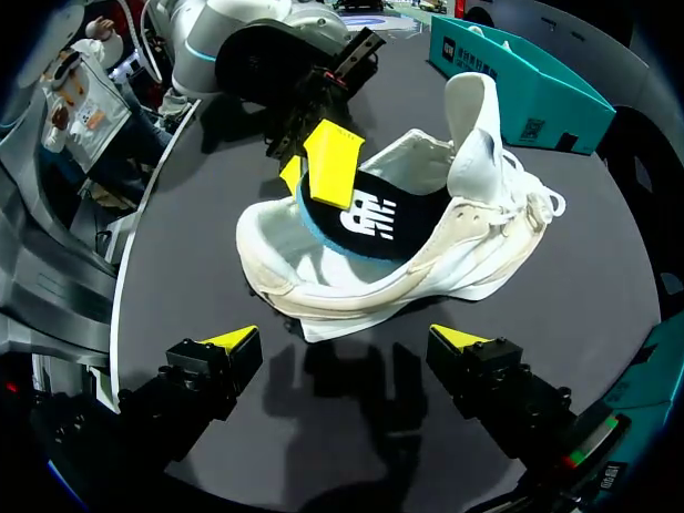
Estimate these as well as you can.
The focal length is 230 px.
| the surface at 386,172 camera depth | 6 in |
| sensor-to-surface at 334,338 distance | 8 in |
| closer: the surface at 277,403 or the insole at pixel 374,219 | the insole at pixel 374,219 |
